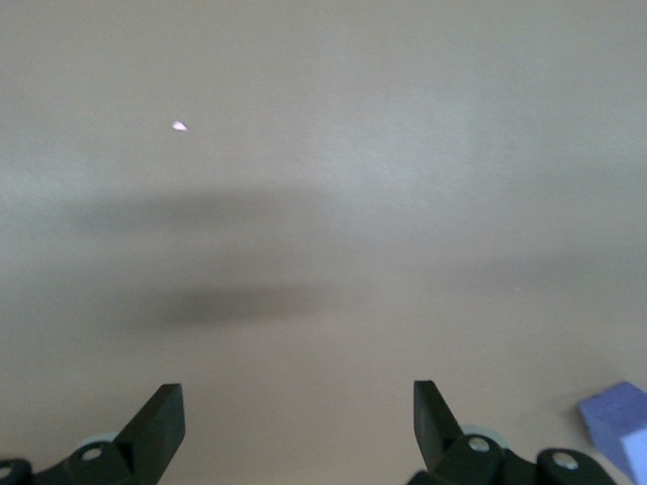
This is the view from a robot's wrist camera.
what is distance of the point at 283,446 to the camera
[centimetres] The camera is 40.1 cm from the point at 283,446.
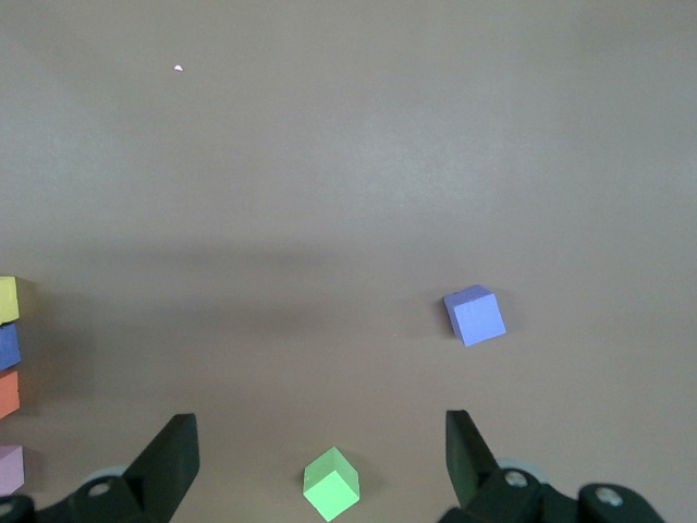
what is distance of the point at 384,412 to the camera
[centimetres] The camera is 64.7 cm from the point at 384,412.
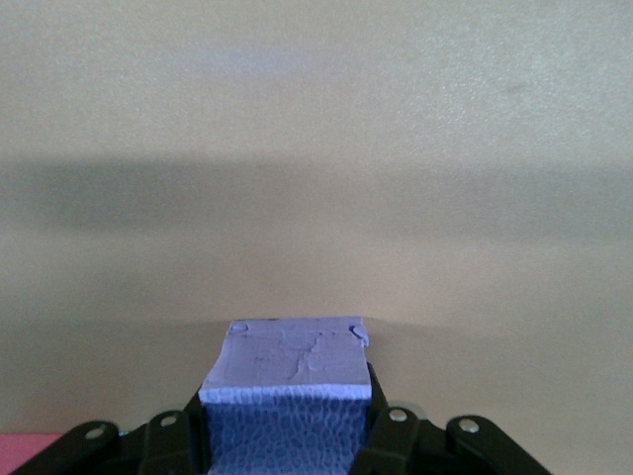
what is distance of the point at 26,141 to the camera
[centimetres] The camera is 16.0 cm from the point at 26,141.
